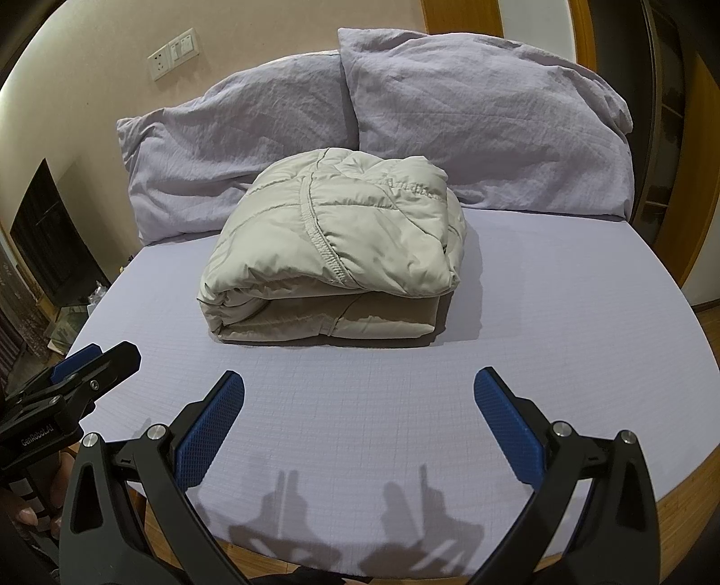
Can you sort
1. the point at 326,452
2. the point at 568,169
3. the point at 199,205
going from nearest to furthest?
the point at 326,452, the point at 568,169, the point at 199,205

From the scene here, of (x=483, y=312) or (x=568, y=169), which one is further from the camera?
(x=568, y=169)

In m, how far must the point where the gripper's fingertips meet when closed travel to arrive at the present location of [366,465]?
0.118

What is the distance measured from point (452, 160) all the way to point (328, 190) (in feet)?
0.811

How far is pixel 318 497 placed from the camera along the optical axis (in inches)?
6.82

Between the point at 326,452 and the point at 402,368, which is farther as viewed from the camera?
the point at 402,368

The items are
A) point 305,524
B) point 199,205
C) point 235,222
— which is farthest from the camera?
point 199,205

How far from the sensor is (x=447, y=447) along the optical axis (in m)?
0.188

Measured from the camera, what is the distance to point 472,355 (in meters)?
0.244

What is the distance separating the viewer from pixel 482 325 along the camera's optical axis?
0.869 feet

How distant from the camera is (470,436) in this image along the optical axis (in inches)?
7.46

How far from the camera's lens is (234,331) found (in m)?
0.296

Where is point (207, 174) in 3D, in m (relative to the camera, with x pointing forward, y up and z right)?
(0.477, 0.242, -0.315)

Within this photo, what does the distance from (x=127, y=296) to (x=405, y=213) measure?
1.885ft

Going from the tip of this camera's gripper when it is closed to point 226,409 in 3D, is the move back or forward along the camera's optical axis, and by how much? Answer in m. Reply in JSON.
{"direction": "back", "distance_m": 0.044}

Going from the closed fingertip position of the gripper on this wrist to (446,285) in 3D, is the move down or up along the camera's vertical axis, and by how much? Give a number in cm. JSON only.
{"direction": "up", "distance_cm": 4.2}

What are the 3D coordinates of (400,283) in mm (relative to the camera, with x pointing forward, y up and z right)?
(228, 6, 34)

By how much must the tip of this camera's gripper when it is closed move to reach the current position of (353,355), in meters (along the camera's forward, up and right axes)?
(0.140, -0.026, -0.007)

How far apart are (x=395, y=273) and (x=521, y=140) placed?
0.342 metres

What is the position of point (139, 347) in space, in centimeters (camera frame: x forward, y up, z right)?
(32.3, -8.7, -34.1)

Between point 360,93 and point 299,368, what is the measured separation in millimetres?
453

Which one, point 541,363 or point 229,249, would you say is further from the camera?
point 229,249

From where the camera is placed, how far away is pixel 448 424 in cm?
20.2

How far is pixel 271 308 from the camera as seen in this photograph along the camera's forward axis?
11.12 inches

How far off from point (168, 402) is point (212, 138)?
48.1 cm

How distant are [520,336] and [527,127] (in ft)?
1.101

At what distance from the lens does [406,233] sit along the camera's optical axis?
249 millimetres
